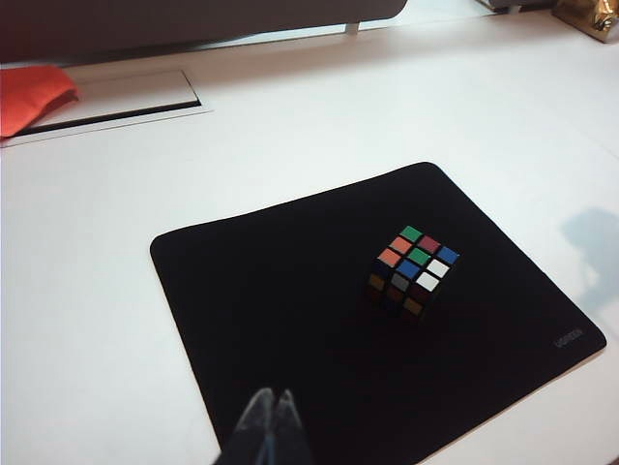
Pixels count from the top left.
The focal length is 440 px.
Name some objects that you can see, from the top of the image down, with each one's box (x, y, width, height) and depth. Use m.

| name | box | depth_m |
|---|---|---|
| red cloth | [0, 66, 76, 71] | 0.540 |
| black mouse pad | [151, 163, 454, 302] | 0.414 |
| rubik's cube | [368, 226, 91, 97] | 0.376 |

